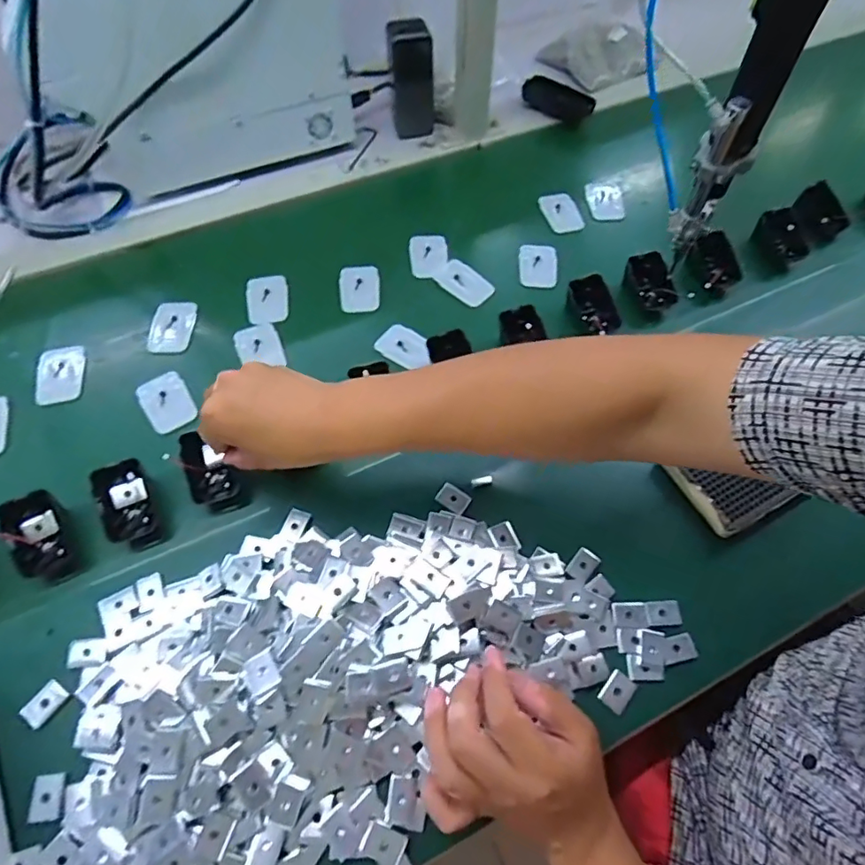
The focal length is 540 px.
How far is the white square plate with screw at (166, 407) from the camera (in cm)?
55.7
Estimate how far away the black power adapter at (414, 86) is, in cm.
73.8
